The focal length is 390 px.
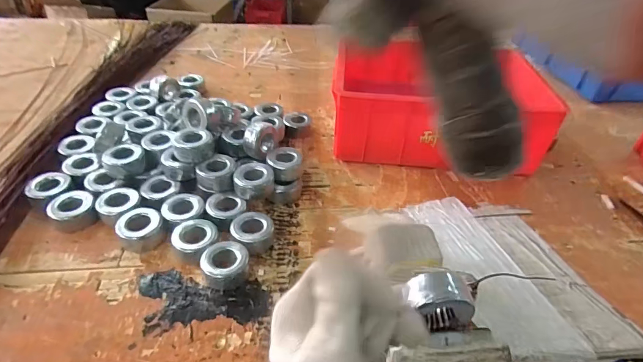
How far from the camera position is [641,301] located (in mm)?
547

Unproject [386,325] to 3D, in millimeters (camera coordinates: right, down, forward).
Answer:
(45, 100, 273)

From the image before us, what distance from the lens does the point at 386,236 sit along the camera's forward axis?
1.495 feet

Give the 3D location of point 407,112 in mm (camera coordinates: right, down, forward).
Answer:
(157, -126, 718)

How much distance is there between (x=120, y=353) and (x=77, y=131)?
476mm

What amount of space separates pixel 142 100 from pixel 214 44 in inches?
17.24

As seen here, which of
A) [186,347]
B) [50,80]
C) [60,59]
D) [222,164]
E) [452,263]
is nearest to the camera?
[186,347]

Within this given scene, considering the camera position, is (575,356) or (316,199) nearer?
(575,356)

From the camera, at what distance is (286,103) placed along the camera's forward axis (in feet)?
3.13

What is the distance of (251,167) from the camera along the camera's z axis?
0.64m

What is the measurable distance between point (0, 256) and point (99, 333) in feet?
0.69

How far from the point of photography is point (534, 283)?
1.829ft

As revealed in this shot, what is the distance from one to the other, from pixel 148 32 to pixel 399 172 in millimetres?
991

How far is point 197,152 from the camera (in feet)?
2.10

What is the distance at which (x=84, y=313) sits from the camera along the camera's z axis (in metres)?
0.49

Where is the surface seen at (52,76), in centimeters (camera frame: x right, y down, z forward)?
(-69.4, -27.1, 101.2)

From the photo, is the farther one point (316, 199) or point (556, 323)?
point (316, 199)

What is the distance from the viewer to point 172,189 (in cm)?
64.1

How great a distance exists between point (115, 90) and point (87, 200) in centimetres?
38.0

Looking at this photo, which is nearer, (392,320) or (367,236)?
(392,320)

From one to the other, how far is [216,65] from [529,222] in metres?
0.89

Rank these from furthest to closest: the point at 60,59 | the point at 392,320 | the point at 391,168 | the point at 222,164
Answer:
the point at 60,59 > the point at 391,168 > the point at 222,164 > the point at 392,320

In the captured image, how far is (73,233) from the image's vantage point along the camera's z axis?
58.0cm
